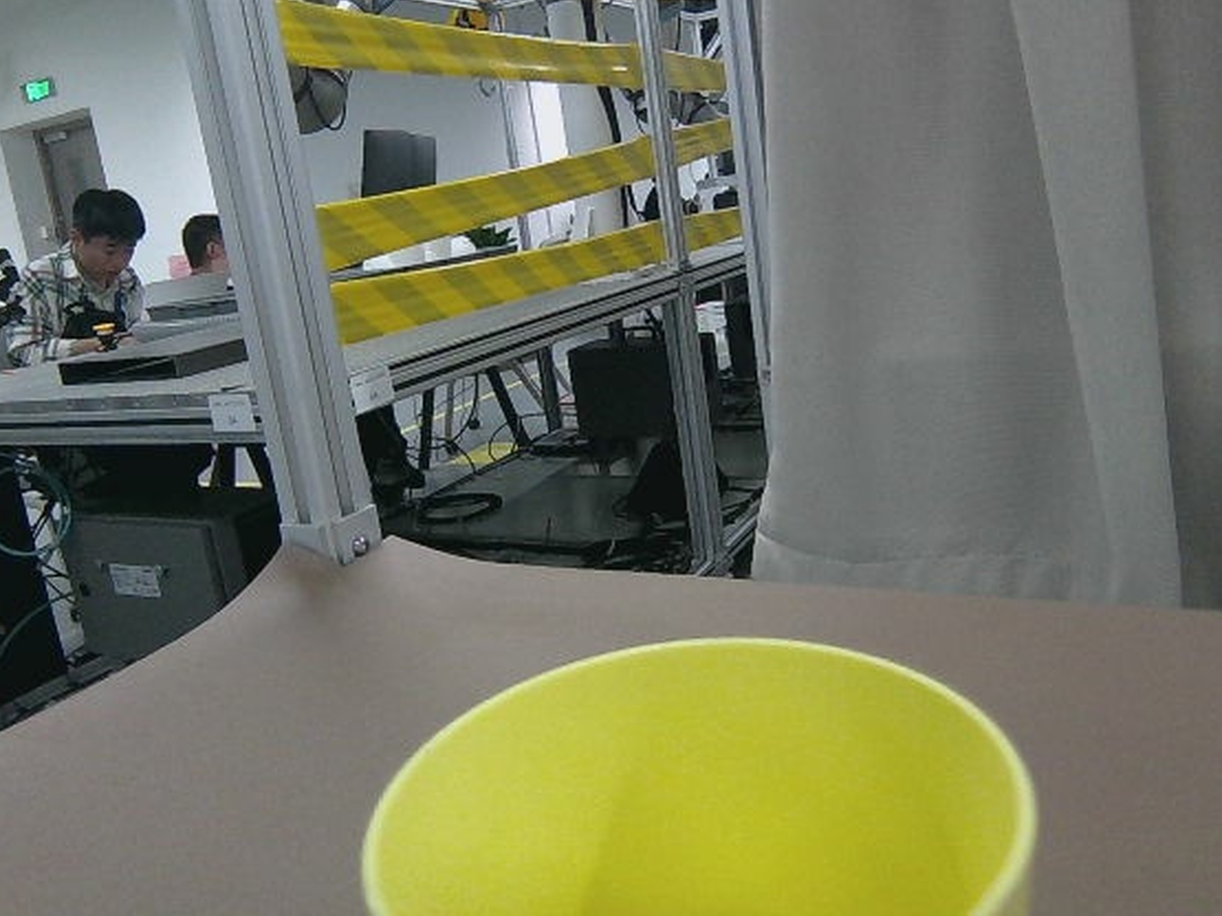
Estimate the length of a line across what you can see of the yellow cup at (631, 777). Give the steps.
True size ≈ 8.0 cm
Edges: (397, 777), (1027, 777)
Apparent size = 1027 - 397 = 630 px
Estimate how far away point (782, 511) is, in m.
0.993
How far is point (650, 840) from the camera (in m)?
0.163
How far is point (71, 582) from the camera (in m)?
2.122
